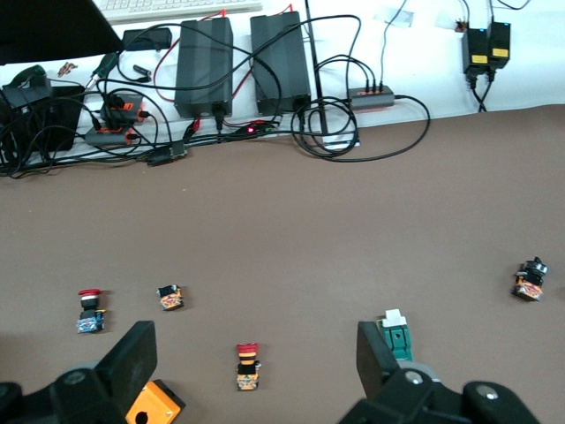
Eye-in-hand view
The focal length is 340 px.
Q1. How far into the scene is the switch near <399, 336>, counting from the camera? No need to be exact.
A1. Approx. 22 inches.

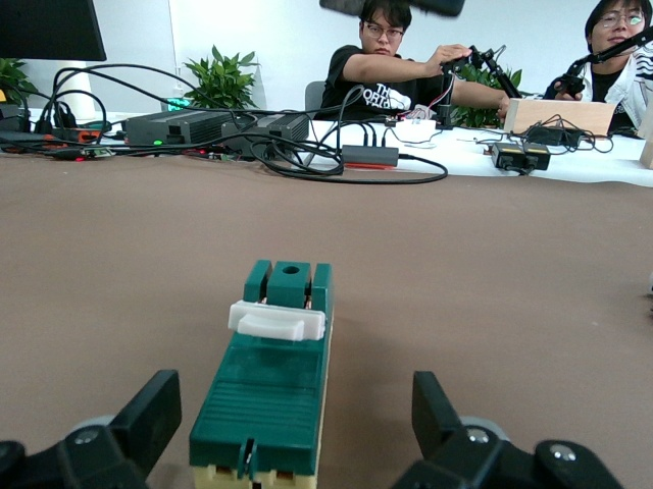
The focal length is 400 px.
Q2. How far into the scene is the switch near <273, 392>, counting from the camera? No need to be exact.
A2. Approx. 6 inches.

